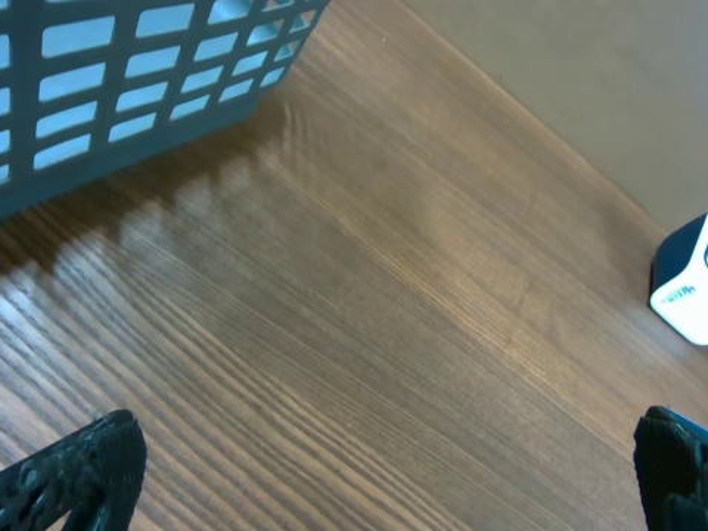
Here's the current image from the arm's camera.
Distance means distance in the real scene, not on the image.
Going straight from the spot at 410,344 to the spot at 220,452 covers 138 mm.
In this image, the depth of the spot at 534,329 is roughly 387 mm.
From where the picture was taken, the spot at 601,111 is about 564 mm away.
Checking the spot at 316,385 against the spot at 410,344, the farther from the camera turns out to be the spot at 410,344.
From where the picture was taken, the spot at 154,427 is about 233 mm away.
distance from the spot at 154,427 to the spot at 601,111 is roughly 581 mm
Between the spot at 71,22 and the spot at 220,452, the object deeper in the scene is the spot at 220,452.
